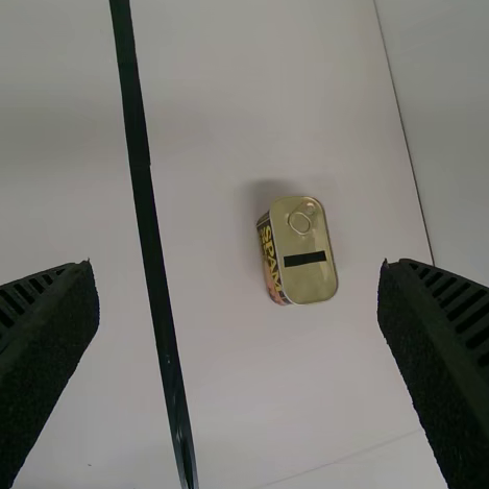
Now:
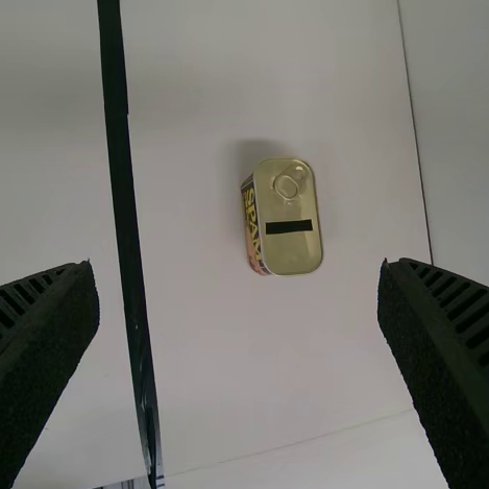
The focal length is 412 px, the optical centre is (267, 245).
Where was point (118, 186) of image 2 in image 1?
[144, 231]
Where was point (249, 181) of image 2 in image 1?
[265, 219]
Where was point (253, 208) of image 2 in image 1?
[271, 243]
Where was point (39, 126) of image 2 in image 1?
[71, 182]
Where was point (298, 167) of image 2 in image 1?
[309, 203]
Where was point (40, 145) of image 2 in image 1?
[72, 199]
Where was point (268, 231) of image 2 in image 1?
[286, 264]
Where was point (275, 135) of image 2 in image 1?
[284, 174]
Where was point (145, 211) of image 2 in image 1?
[170, 252]
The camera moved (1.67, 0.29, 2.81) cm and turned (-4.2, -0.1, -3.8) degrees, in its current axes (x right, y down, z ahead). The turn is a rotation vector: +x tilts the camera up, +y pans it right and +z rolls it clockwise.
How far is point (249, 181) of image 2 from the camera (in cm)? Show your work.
In image 1: (265, 219)
Lens distortion: small
Corrected for the turn = (265, 219) rotated by (4.2, 0.1, 3.8) degrees = (268, 188)
Parallax in x = 268 - 249 = 19 px
Pixels from centre = 268 - 267 = 1 px
Depth = (focal length * move right - pixels from centre * move ahead) / parallax = (412 * 1.67 - 1 * 2.81) / 19 = (688.04 - 2.81) / 19 = 685.23 / 19 = 36.1 cm
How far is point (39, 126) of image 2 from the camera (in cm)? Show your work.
In image 1: (71, 182)
Lens distortion: small
Corrected for the turn = (71, 182) rotated by (4.2, 0.1, 3.8) degrees = (75, 138)
Parallax in x = 75 - 39 = 36 px
Pixels from centre = 75 - 267 = -192 px
Depth = (focal length * move right - pixels from centre * move ahead) / parallax = (412 * 1.67 - (-192) * 2.81) / 36 = (688.04 - (-539.52)) / 36 = 1227.56 / 36 = 34.1 cm
